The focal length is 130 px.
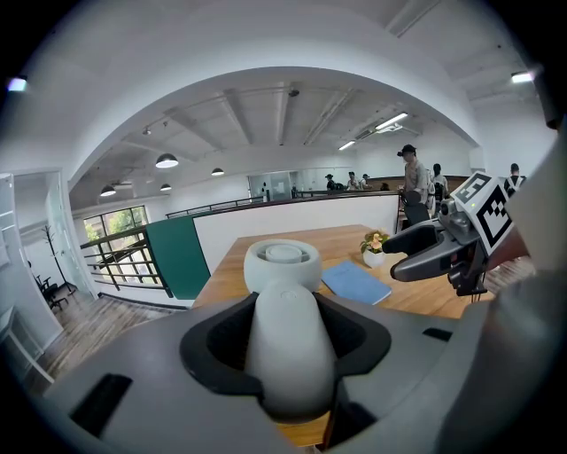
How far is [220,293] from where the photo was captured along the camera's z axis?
41.7cm

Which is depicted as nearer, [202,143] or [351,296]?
[351,296]

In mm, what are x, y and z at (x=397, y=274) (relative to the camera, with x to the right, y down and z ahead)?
(149, 61, 138)

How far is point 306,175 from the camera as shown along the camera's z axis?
5.968 metres

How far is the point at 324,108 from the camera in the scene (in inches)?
123.33

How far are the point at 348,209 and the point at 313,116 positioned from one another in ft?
14.573

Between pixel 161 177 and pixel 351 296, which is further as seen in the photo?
pixel 161 177

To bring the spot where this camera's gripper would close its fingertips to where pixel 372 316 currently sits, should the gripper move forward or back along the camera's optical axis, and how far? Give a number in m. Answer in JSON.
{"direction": "back", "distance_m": 0.050}

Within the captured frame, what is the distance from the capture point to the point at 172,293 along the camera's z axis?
1.191 metres

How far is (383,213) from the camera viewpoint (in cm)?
103.7

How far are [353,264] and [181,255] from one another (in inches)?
52.84

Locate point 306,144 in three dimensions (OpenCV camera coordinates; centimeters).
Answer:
(104.8, -375.3, 540.0)

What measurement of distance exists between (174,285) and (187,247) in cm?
58.8

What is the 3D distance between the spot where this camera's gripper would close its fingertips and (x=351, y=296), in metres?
0.335

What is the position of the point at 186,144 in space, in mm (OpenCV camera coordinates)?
(-3576, -3106, 3860)

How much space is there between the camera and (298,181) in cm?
602.1

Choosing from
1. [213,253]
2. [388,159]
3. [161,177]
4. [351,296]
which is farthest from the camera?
[161,177]

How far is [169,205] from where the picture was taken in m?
5.639

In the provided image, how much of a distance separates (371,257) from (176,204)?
784.3 cm

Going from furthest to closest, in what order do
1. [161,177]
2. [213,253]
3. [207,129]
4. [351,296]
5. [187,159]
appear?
[161,177], [187,159], [207,129], [213,253], [351,296]

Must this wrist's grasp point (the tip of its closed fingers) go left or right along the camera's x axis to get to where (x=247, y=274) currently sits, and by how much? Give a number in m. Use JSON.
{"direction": "left", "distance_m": 0.039}

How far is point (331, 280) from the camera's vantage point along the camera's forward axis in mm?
426

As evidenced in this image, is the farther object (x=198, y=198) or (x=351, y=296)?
(x=198, y=198)

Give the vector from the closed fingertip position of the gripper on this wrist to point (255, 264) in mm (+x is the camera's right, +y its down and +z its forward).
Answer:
(-31, -21, 2)

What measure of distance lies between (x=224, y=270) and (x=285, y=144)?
6348 mm

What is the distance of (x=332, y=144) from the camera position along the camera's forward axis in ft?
18.340

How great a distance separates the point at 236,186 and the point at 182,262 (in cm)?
538.7
